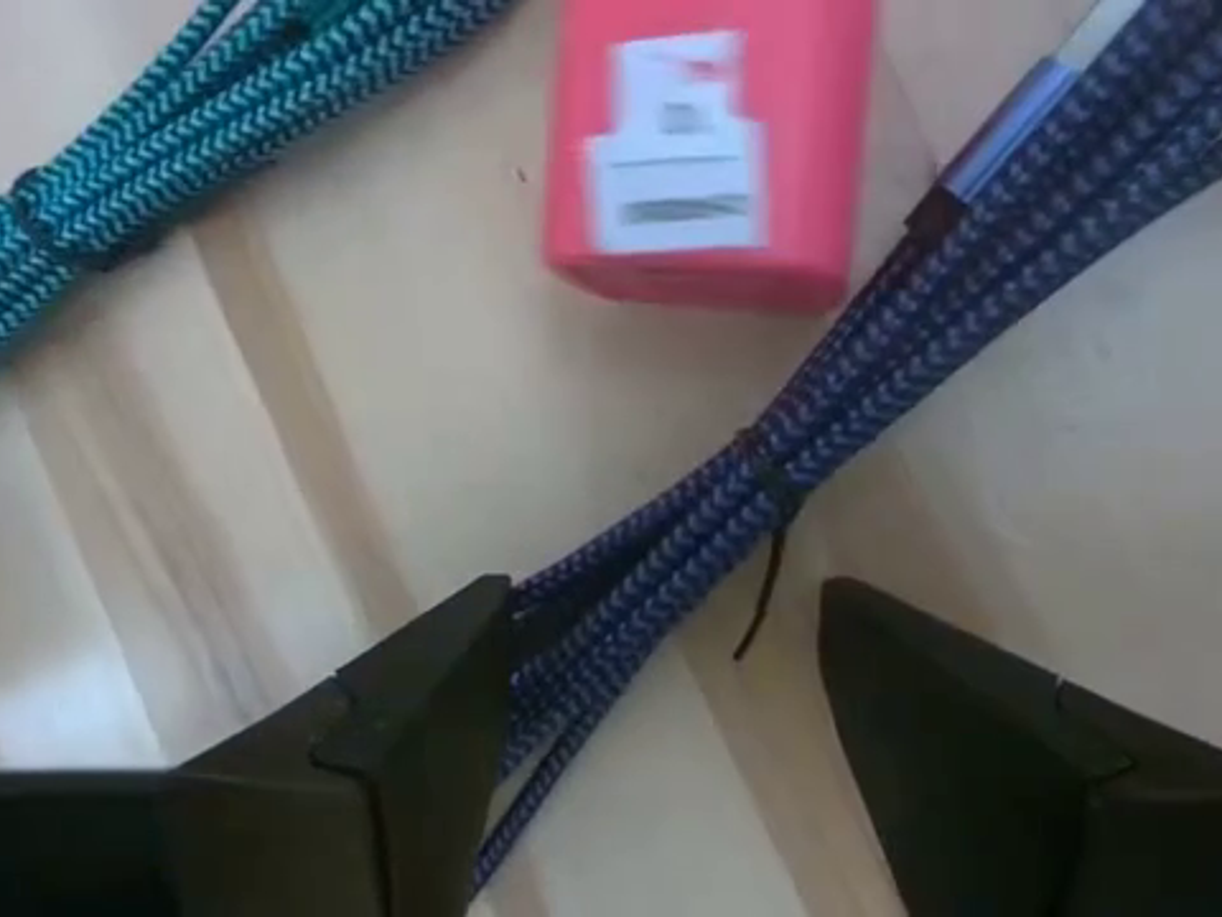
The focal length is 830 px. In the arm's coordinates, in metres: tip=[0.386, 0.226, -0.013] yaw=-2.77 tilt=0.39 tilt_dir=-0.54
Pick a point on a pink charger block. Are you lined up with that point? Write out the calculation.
Pink charger block: at (706, 146)
Going straight down, the gripper lands at: (673, 604)
Offset right in the picture ~ 0.007 m
Offset up in the picture ~ 0.049 m
Picture right, in the arm's axes = (cos(yaw), sin(yaw)) = (cos(-2.77), sin(-2.77)) = (-0.932, -0.363)
Picture up, in the arm's axes = (-sin(yaw), cos(yaw)) = (0.363, -0.932)
Move = offset right * picture right + offset up * picture up = 0.007 * (-0.932, -0.363) + 0.049 * (0.363, -0.932) = (0.011, -0.048) m
Goal = tip + move = (0.386, 0.226) + (0.011, -0.048) = (0.397, 0.178) m
Length of the move = sqrt(0.011**2 + (-0.048)**2) = 0.049 m
Lined up (within 0.02 m)? 0.049 >= 0.02, so no
